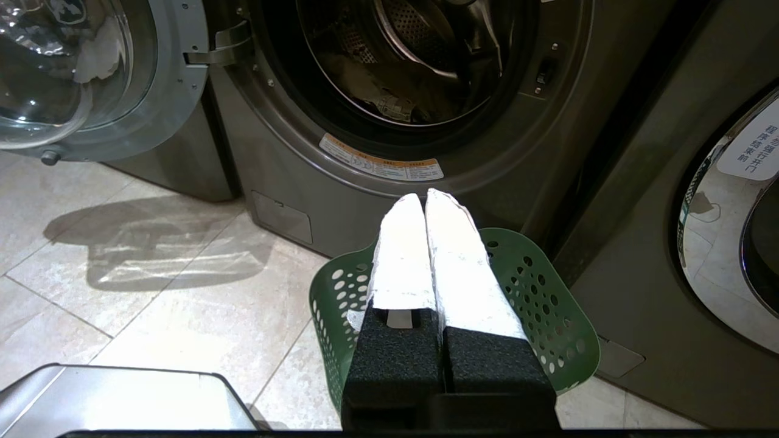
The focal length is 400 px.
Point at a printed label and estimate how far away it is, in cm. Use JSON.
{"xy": [401, 171], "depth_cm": 72.7}
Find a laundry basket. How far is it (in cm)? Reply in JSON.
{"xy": [555, 323], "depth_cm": 65.0}
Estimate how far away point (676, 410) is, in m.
0.796
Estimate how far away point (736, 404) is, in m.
0.706
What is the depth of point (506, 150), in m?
0.618
